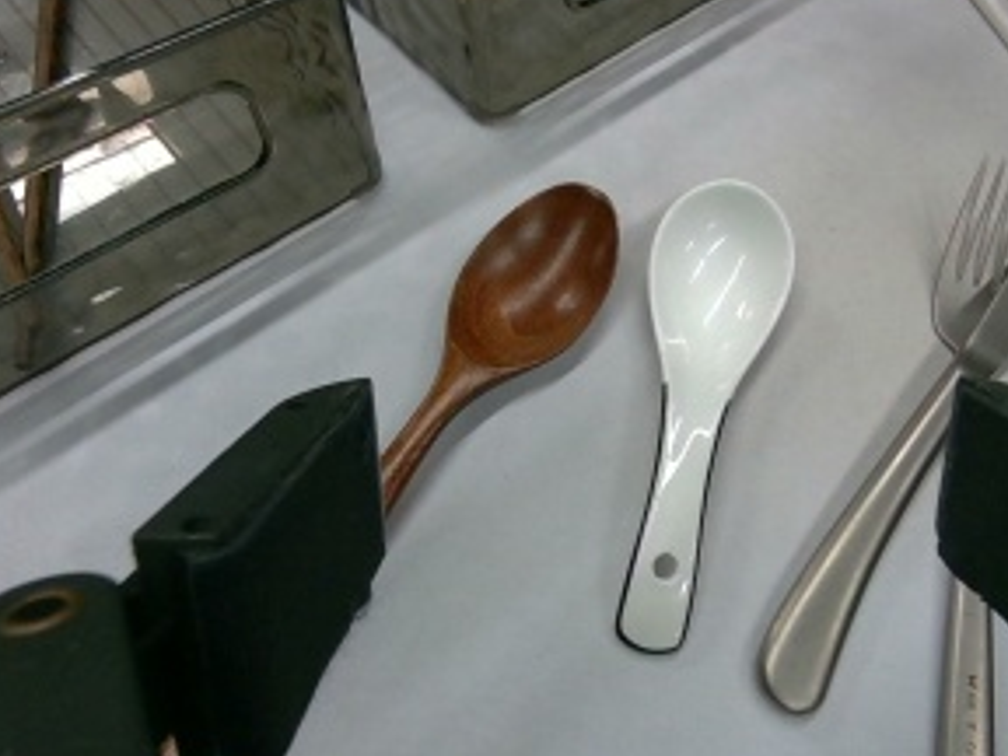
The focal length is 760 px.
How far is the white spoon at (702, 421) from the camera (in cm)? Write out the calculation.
Physical size ~ 13.3 cm
Endpoints: (674, 650), (732, 184)
Size in the image = sqrt((732 - 674)**2 + (650 - 184)**2) = 470 px
Depth = focal length * physical size / size in the image = 760 * 13.3 / 470 = 21.5 cm
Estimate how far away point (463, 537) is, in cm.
19.7
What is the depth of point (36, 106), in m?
0.157
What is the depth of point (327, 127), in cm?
21.5
